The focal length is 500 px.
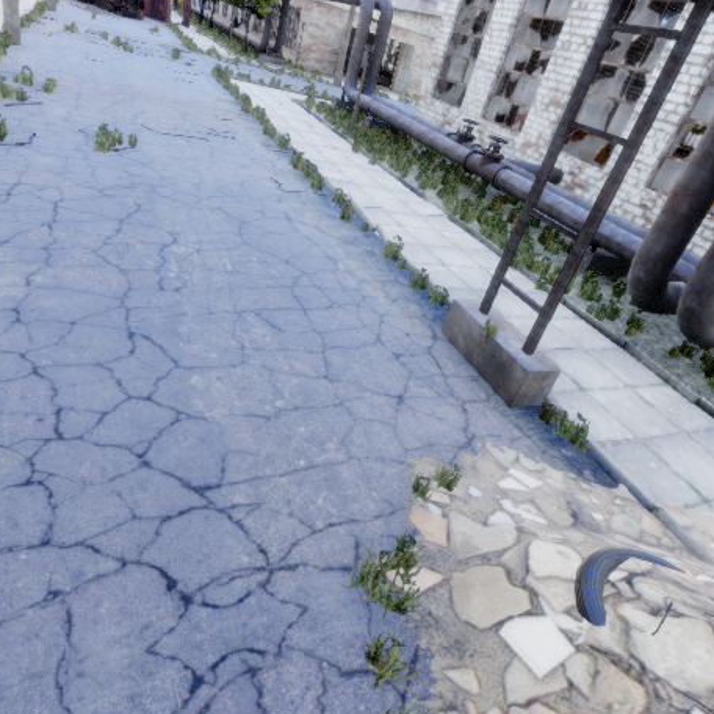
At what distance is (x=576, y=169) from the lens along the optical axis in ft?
56.6

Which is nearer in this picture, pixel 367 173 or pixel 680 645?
pixel 680 645

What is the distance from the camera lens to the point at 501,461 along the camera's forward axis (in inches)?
217

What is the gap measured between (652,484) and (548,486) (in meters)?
1.54

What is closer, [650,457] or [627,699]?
[627,699]

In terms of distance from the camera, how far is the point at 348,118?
2134 cm

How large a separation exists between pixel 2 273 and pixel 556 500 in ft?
22.6

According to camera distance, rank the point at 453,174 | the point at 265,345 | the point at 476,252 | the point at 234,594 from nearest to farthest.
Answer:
1. the point at 234,594
2. the point at 265,345
3. the point at 476,252
4. the point at 453,174

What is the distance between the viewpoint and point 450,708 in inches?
133

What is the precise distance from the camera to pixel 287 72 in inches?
1326

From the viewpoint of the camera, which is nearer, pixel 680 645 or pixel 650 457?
pixel 680 645

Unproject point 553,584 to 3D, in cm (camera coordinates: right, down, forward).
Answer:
(143, 164, 380)

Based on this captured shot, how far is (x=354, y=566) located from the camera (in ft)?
13.5

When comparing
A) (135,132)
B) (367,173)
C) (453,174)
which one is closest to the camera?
(135,132)

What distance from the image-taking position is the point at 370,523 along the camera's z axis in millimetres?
4469

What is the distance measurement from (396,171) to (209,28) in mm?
41973

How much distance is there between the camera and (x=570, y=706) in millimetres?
3128

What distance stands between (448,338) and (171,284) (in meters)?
4.07

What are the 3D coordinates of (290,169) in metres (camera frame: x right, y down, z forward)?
(-1.81, -5.12, 13.27)

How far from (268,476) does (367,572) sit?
124 cm

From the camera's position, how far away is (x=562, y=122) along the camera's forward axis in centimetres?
583

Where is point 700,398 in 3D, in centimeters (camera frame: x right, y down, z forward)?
(532, 61, 785)

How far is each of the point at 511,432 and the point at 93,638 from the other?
458 cm
